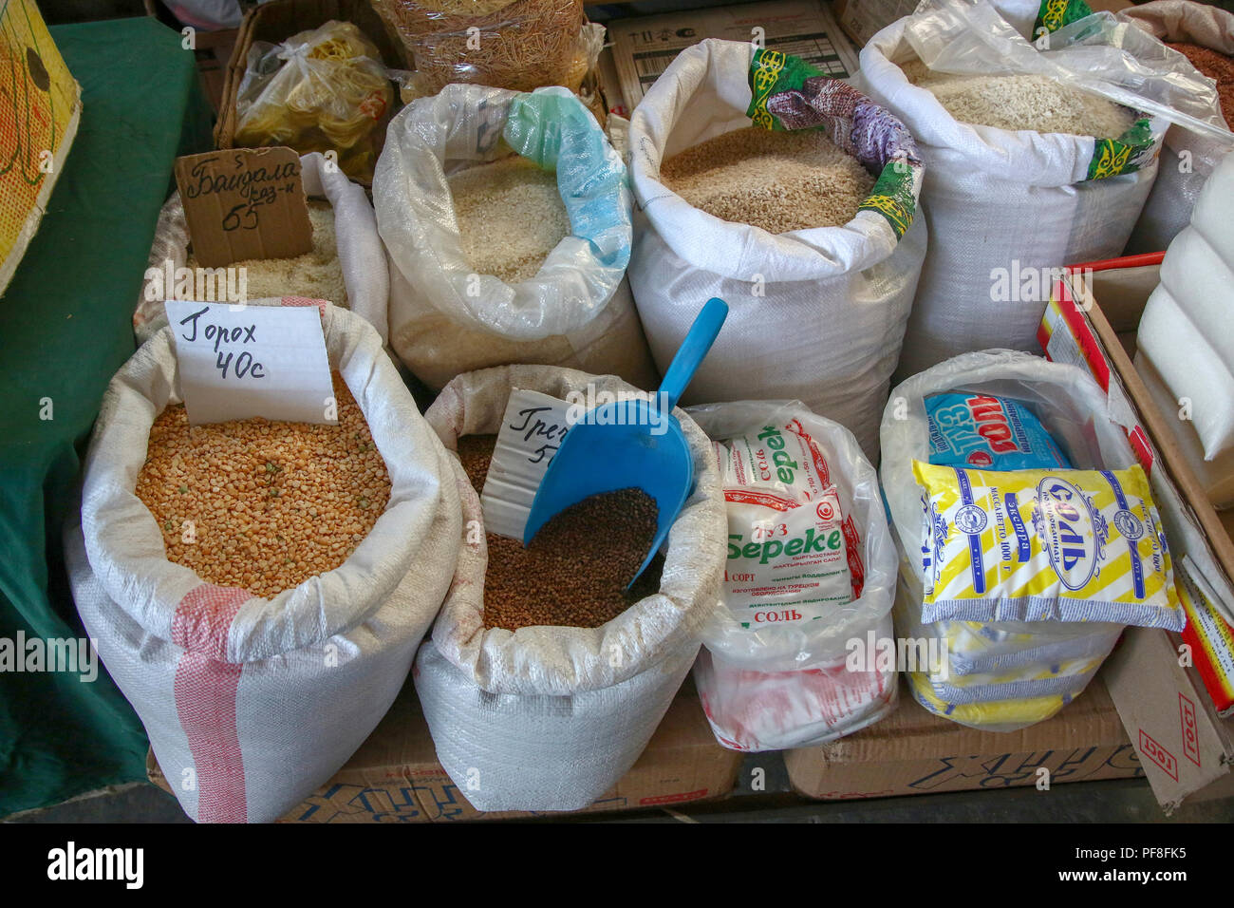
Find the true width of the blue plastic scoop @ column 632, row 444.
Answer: Approx. 13.0 centimetres.
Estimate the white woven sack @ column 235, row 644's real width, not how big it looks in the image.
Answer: Approx. 31.1 centimetres.
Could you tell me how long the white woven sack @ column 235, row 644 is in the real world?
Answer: Approx. 45.1 centimetres.
